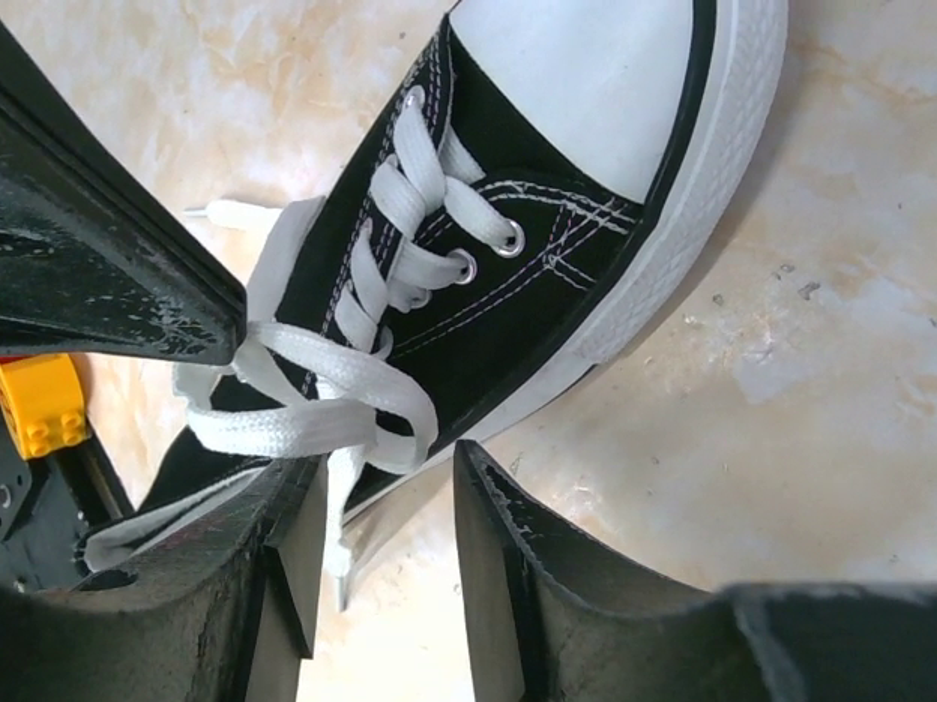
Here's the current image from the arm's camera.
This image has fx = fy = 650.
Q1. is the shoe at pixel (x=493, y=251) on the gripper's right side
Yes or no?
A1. Yes

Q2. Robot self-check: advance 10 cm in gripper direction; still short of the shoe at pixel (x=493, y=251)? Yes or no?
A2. No

